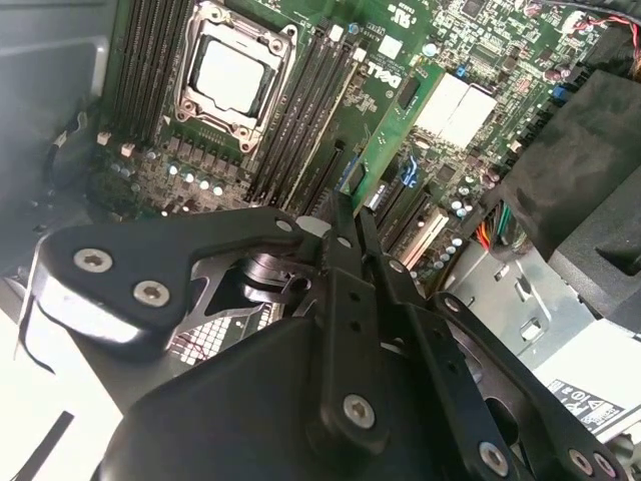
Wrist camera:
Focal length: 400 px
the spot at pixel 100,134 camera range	31.4 cm
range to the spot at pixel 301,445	6.4 cm
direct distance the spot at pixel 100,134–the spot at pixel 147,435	31.9 cm
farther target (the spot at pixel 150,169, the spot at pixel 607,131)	The spot at pixel 150,169
